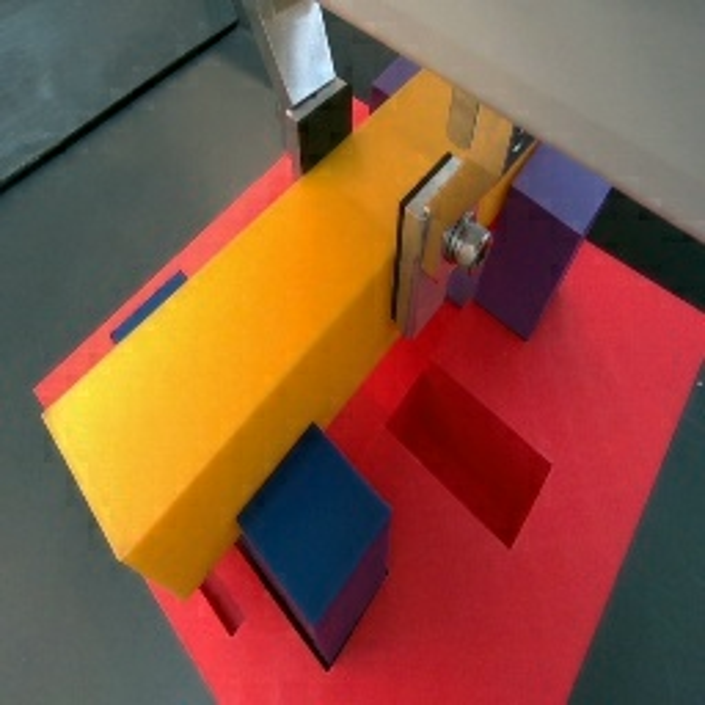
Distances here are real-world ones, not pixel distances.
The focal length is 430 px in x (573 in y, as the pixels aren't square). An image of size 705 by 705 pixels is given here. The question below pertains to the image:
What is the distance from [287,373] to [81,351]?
0.158 metres

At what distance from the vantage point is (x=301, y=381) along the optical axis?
4.30 inches

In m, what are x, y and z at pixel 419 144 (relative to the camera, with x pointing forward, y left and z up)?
(0.138, -0.024, 0.050)

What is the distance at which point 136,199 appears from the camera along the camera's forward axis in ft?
1.116

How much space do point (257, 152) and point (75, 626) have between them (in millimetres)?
276

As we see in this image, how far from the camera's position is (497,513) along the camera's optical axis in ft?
0.687

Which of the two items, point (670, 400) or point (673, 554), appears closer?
point (670, 400)

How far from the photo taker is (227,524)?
113 mm

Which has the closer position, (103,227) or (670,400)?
(670,400)

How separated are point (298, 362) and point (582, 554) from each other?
12.6cm

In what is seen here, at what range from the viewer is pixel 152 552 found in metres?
0.092

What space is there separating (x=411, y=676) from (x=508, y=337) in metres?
0.117

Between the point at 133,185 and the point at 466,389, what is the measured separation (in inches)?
11.74

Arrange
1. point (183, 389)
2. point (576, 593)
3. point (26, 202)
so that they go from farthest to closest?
point (26, 202)
point (576, 593)
point (183, 389)

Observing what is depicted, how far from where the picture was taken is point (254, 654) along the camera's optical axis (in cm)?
14.9

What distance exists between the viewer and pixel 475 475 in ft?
0.717

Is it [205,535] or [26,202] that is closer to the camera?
[205,535]

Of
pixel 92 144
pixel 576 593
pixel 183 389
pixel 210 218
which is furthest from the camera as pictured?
pixel 92 144

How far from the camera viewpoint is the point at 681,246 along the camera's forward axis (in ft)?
0.828

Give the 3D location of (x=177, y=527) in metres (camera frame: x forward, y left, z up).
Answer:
(0.095, 0.037, -0.029)

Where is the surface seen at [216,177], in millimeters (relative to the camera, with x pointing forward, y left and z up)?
(346, 104, 106)

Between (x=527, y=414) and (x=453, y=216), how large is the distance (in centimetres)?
10.3

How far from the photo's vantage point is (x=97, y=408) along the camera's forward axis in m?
0.100
